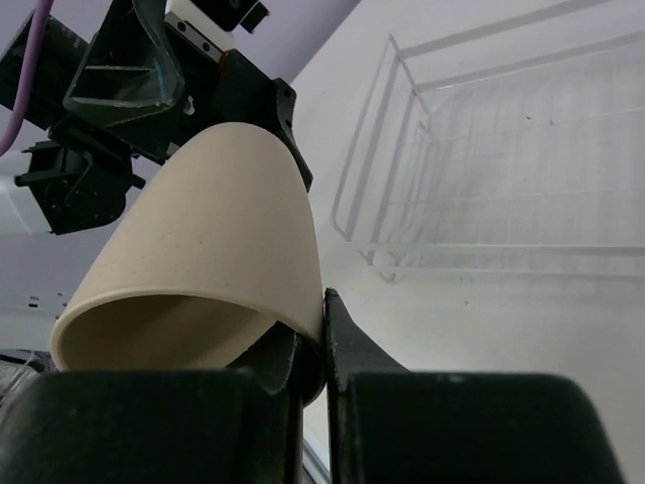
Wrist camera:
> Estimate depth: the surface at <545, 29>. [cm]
50.7 centimeters
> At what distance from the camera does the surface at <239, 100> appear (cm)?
28.9 centimeters
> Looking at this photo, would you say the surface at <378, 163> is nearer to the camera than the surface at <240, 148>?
no
